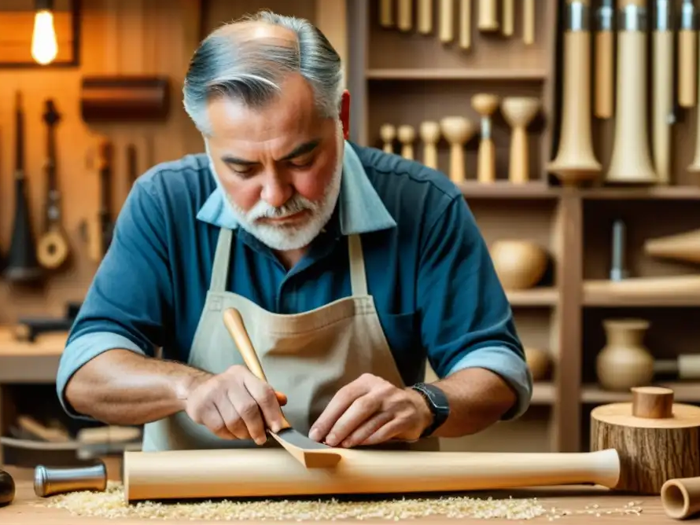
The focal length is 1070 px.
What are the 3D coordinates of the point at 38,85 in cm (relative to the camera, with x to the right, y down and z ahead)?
(-136, -77, 466)

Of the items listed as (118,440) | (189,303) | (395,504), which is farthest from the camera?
(118,440)

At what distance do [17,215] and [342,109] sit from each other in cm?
270

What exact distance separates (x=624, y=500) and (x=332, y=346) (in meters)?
0.71

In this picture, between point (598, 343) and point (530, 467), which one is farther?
point (598, 343)

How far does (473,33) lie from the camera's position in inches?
175

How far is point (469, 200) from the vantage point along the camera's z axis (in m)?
4.46

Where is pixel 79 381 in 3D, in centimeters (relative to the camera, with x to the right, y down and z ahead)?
(-54, 24, 212)

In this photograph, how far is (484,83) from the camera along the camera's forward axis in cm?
445

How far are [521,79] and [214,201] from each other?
2.42m

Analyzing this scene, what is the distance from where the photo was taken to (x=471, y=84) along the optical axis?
4450 millimetres

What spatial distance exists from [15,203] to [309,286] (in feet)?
8.95

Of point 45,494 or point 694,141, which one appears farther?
point 694,141

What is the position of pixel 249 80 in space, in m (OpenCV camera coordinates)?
(-0.19, -0.34, 1.97)

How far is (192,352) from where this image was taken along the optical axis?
91.3 inches

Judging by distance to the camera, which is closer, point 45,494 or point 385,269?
point 45,494

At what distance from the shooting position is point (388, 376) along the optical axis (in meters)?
2.36

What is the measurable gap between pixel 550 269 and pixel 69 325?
201 cm

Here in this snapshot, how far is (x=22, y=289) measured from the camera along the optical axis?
15.4 feet

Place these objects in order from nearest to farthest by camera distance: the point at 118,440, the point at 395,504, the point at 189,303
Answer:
the point at 395,504 < the point at 189,303 < the point at 118,440

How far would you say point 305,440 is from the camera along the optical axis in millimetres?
1809

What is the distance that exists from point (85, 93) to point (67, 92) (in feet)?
0.60

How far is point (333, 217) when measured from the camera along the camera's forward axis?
2.31 meters
